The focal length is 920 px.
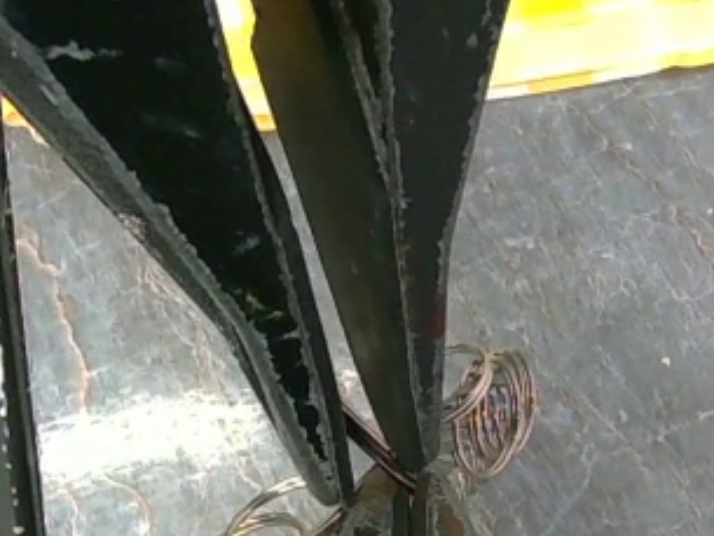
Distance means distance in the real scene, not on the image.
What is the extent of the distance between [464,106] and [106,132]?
0.036 meters

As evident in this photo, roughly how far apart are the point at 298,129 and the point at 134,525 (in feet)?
0.687

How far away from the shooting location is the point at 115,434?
1.015 feet

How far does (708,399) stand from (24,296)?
24.2cm

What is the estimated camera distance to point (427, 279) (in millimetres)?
109

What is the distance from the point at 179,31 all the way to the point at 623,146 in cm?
29.6

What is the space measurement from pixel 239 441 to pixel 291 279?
0.707 feet

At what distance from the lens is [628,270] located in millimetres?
329

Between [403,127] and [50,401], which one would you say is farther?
[50,401]

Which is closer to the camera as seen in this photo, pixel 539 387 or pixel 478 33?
pixel 478 33

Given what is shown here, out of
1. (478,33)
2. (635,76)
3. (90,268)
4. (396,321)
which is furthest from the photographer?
(635,76)

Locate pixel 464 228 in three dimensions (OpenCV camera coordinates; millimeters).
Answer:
(40, -14, 337)

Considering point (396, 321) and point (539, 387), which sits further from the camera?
point (539, 387)

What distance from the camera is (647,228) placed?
33.6 cm

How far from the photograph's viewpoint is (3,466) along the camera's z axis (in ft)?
1.003

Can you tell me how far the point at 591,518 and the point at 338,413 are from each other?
20.1 cm

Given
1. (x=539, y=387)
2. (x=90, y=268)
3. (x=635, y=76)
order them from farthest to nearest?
(x=635, y=76), (x=90, y=268), (x=539, y=387)

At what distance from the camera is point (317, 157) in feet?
0.401

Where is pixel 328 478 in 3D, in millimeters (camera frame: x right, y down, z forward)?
(-4, 29, 126)

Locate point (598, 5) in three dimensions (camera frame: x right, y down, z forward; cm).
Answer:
(9.6, -10.3, 36.8)

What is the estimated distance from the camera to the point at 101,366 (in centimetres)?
31.9

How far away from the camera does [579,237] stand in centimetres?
33.4

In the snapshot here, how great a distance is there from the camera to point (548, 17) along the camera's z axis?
366mm
